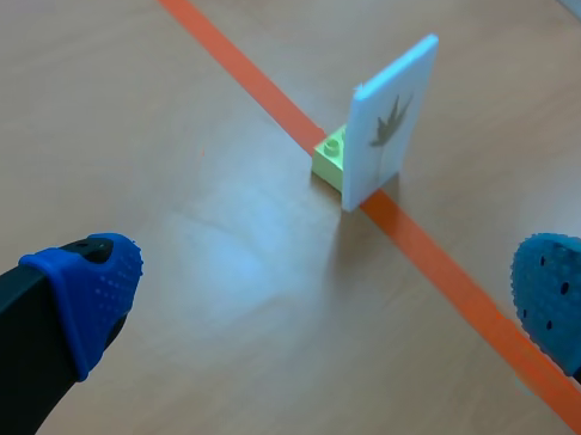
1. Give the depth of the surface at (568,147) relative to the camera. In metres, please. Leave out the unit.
0.298
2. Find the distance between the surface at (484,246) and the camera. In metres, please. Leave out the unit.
0.256
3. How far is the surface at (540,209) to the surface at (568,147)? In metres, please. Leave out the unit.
0.057
